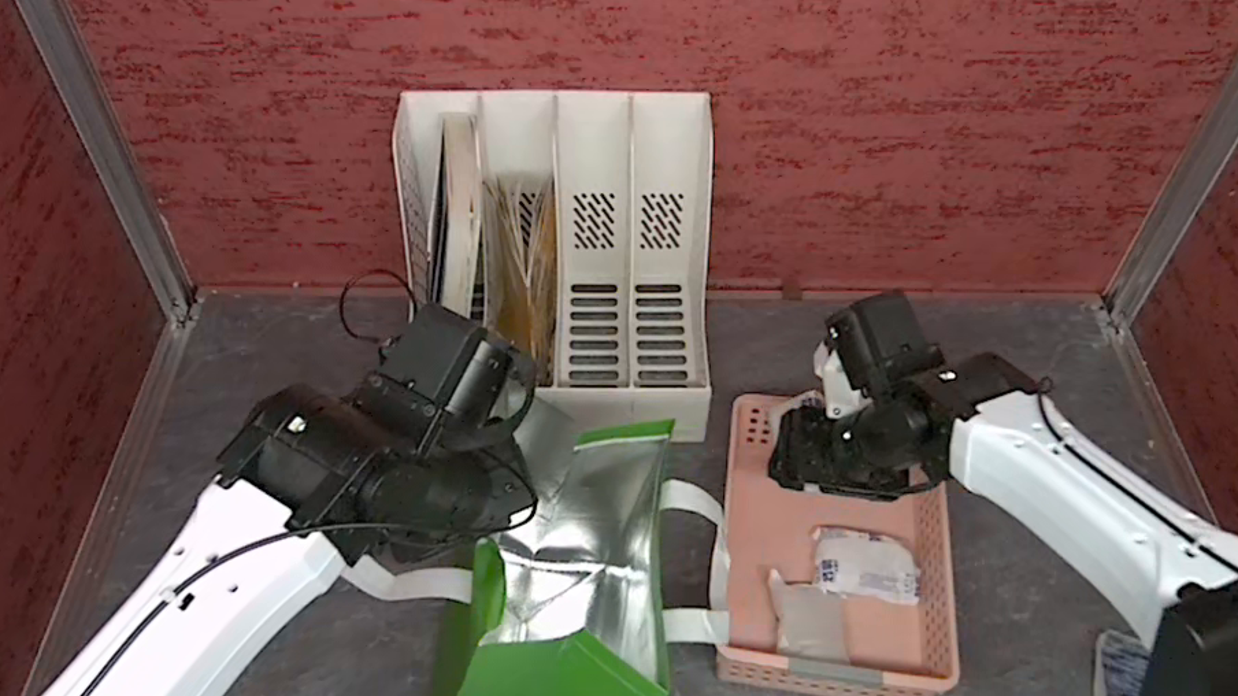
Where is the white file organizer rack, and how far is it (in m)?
(556, 236), 1.045 m
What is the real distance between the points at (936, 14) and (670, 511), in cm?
57.4
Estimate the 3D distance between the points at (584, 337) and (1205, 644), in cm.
82.1
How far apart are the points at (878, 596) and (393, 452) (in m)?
0.617
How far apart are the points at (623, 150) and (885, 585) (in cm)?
52.7
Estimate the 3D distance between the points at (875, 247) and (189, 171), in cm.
81.5
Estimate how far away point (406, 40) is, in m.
1.000
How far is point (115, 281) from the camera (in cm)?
113.4
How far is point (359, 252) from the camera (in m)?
1.225
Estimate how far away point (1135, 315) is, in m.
1.257
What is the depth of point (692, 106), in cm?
104.7
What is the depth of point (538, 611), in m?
0.968
